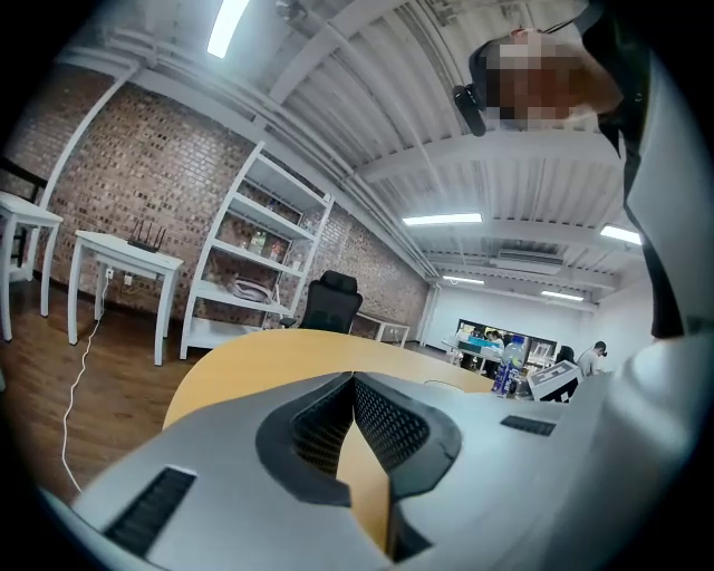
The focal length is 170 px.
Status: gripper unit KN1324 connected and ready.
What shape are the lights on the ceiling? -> The ceiling lights are long, narrow rectangles.
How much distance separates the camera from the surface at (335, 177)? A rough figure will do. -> Looks like 7 ft.
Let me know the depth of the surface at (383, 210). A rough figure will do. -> Maybe 9 ft.
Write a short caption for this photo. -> Gripper's view of a brick-walled workspace
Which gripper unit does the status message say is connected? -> Unit KN1324
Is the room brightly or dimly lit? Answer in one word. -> Brightly
